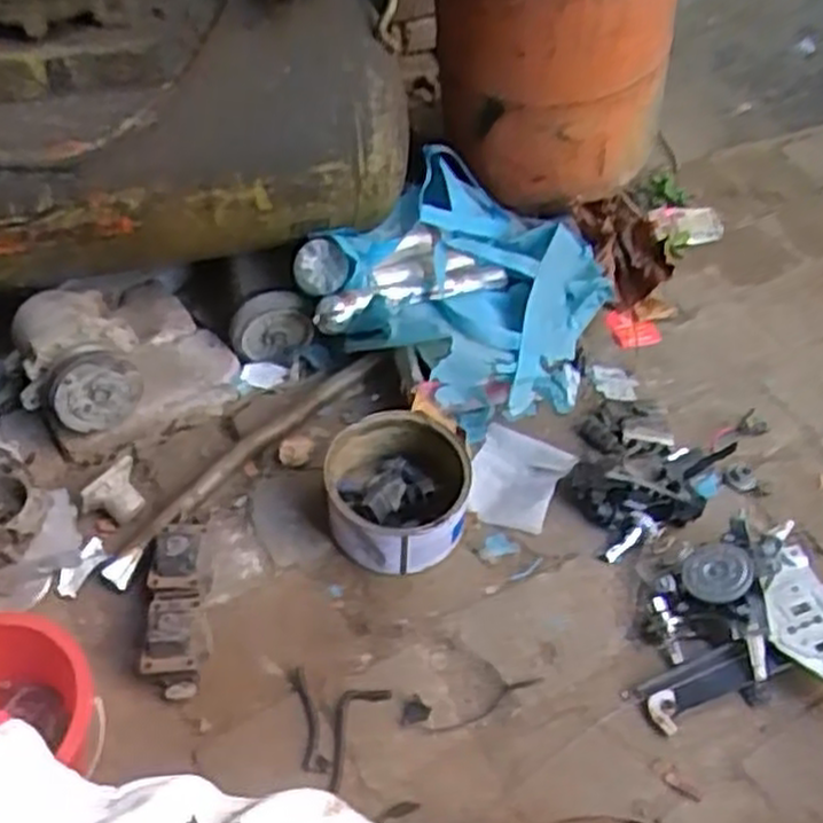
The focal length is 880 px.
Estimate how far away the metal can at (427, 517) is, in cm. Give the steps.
Endpoints: (397, 410), (397, 575)
Physical span: about 18.1 cm
Span in the image = 575 - 410 = 165 px
Depth = focal length * physical span / span in the image = 880 * 18.1 / 165 = 96.5 cm
